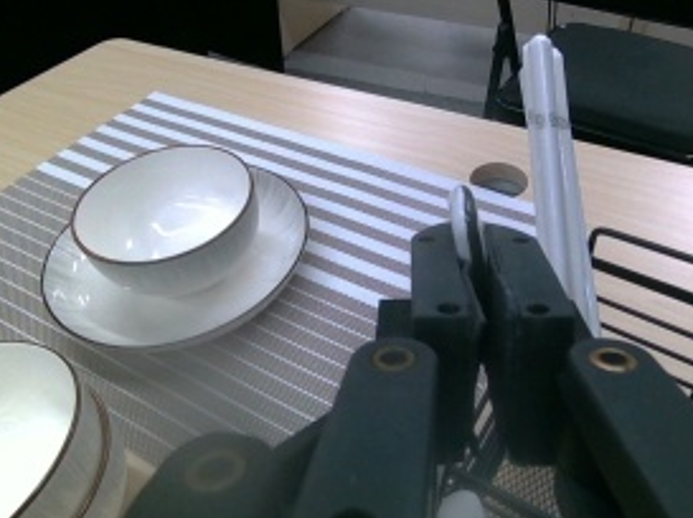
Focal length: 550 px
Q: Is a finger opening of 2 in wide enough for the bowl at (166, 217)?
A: nope
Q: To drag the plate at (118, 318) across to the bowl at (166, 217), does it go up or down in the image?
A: up
